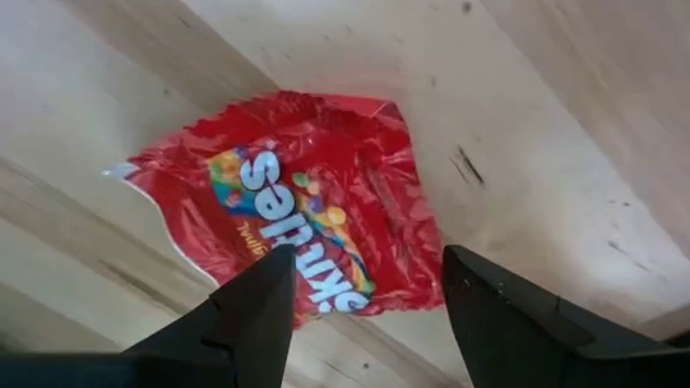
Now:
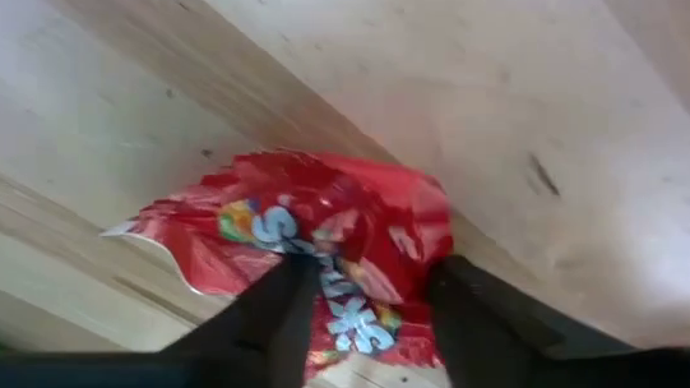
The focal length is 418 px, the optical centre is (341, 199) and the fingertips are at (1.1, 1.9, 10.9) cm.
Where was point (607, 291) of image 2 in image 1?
[540, 268]
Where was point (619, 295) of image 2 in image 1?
[548, 272]
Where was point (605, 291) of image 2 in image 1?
[538, 268]
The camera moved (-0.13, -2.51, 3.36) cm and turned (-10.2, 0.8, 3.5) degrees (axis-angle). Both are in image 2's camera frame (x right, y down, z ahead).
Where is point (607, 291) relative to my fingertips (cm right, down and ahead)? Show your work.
Same point in image 1: (540, 268)
Lens distortion: small
Without the rotation = (540, 268) rotated by (10.2, -0.8, -3.5) degrees = (532, 181)
Disparity in y = 181 - 291 = -110 px
Pixels from centre = 181 - 199 = -18 px
Depth = (focal length × move down - pixels from centre × move ahead) / disparity = (418 × (-2.51) - (-18) × 3.36) / (-110) = (-1049.18 - (-60.48)) / (-110) = -988.7 / (-110) = 9.0 cm
Right of the camera = (x - centre x) × depth / focal length = (607 - 341) × 9.0 / 418 = 5.7 cm
Down from the camera = (y - centre y) × depth / focal length = (291 - 199) × 9.0 / 418 = 2.0 cm
From the fingertips = (right, down, depth) - fingertips = (5.7, 2.0, 9.0) - (1.1, 1.9, 10.9) = (4.6, 0.1, -1.9) cm
Between the fingers? maybe
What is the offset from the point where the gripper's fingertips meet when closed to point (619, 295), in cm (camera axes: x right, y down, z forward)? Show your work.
Same point in image 1: (548, 272)
Lens distortion: small
Without the rotation = (548, 272) rotated by (10.2, -0.8, -3.5) degrees = (540, 184)
Disparity in y = 184 - 295 = -111 px
Pixels from centre = 184 - 199 = -15 px
Depth = (focal length × move down - pixels from centre × move ahead) / disparity = (418 × (-2.51) - (-15) × 3.36) / (-111) = (-1049.18 - (-50.4)) / (-111) = -998.78 / (-111) = 9.0 cm
Right of the camera = (x - centre x) × depth / focal length = (619 - 341) × 9.0 / 418 = 6.0 cm
Down from the camera = (y - centre y) × depth / focal length = (295 - 199) × 9.0 / 418 = 2.1 cm
From the fingertips = (right, down, depth) - fingertips = (6.0, 2.1, 9.0) - (1.1, 1.9, 10.9) = (4.9, 0.2, -1.9) cm
Between the fingers? no
